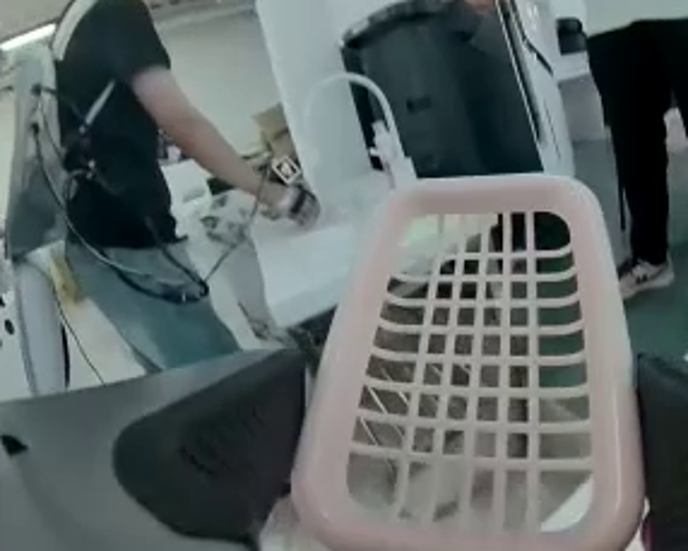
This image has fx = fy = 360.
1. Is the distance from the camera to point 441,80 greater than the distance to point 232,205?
no
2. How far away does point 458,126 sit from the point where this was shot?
99.9 centimeters
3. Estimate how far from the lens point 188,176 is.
391.2 centimeters
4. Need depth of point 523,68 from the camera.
96.4 centimeters
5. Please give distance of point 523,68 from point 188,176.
373.1 centimeters
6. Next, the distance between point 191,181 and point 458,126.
358.3 centimeters
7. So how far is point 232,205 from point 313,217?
61.4 centimeters
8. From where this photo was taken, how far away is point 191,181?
392.9 centimeters
